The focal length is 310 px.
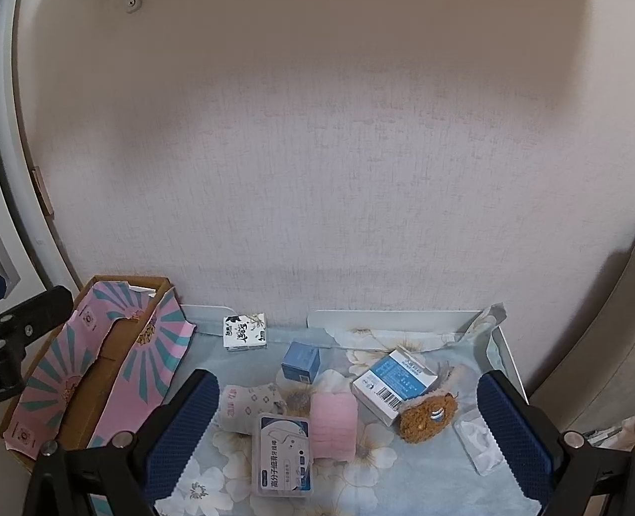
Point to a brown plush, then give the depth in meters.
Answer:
(428, 417), 0.268 meters

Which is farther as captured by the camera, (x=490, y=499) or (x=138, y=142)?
(x=138, y=142)

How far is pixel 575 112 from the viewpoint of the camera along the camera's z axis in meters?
0.210

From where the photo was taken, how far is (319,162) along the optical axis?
293 mm

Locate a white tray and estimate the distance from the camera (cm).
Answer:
[396, 318], 40.2 cm

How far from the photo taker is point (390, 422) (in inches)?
11.83

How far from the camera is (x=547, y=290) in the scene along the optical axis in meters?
0.348

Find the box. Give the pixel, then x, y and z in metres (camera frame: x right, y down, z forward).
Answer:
[96, 370], at (-0.359, 0.167, 0.372)

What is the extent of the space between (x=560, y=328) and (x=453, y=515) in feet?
1.187

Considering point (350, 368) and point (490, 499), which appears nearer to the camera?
point (490, 499)

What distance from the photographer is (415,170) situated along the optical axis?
0.285 metres

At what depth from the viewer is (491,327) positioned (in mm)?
355

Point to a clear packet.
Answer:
(481, 444)

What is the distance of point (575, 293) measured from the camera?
343 millimetres

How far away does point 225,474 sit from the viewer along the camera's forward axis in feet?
0.892

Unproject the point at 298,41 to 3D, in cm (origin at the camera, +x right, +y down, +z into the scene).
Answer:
(-2.2, -19.3, 22.3)

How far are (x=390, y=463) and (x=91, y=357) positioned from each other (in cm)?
45.9

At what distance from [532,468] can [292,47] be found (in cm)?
31.2

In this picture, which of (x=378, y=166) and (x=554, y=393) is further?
(x=554, y=393)

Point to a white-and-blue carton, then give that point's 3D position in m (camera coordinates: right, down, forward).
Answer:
[393, 385], at (0.087, 0.147, 0.325)

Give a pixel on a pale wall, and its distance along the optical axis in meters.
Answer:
(346, 170), 0.294 meters

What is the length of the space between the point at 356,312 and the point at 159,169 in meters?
0.309

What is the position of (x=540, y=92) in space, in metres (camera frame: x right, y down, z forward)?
(0.213, -0.172, 0.210)
